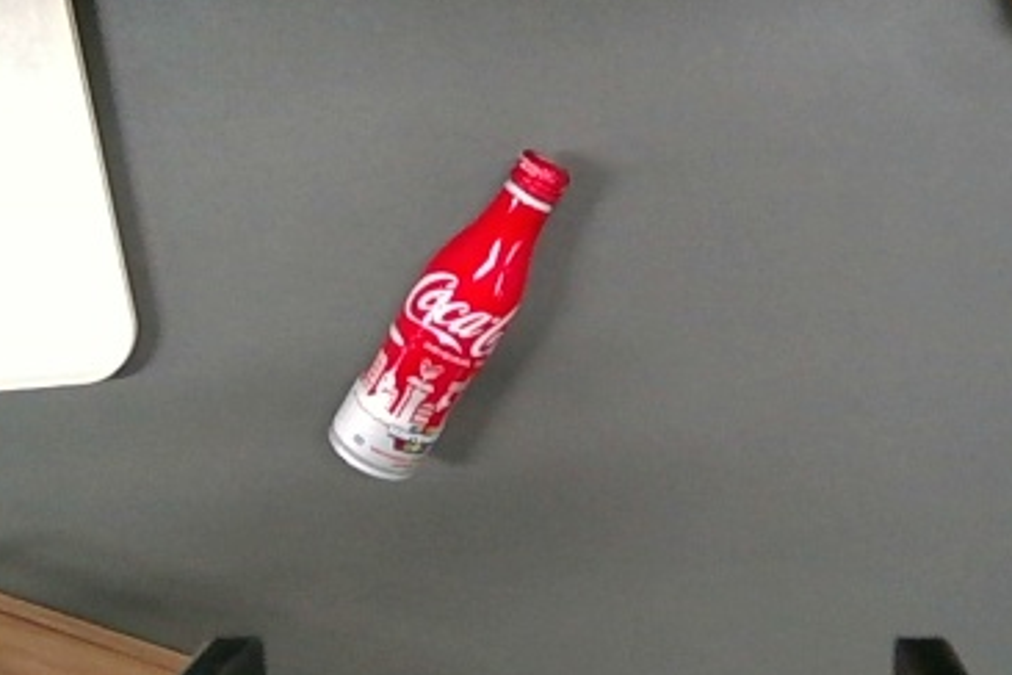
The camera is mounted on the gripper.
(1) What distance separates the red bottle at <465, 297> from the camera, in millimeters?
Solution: 541
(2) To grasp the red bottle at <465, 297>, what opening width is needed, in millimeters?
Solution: 52
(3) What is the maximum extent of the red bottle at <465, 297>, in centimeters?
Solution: 19.0
